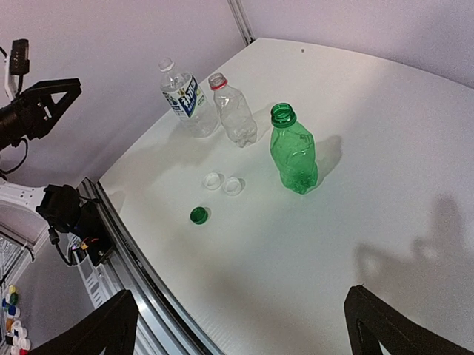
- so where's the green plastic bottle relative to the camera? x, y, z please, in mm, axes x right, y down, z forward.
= (69, -42, 316)
